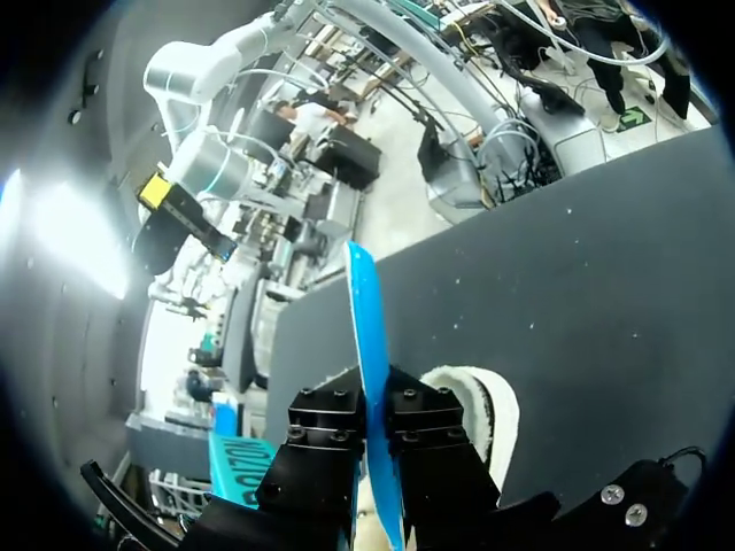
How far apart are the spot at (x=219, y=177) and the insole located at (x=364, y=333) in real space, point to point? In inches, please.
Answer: About 17.4in, straight-line.
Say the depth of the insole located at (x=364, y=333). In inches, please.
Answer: It's about 3.6in away.
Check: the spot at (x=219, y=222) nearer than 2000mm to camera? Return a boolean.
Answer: true
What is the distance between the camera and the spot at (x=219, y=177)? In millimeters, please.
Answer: The spot at (x=219, y=177) sits about 353mm away.
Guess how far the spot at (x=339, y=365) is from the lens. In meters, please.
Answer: Close to 0.335m.
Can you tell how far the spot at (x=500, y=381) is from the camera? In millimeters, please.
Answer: It's about 149mm away.
